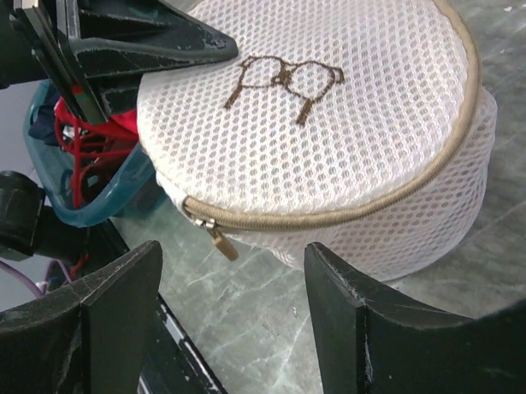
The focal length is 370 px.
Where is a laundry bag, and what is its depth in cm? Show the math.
Pixel: (316, 140)
Edge pixels: (140, 140), (493, 140)
Size in the image = 493 − 140 = 353 px
Real size ≈ 16.2 cm
Distance = focal length × real size / size in the image = 370 × 16.2 / 353 = 17.0 cm
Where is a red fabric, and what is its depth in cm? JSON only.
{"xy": [118, 130], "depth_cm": 38.9}
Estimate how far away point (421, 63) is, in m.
0.156
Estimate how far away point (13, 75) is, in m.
0.199
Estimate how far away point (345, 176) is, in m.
0.147
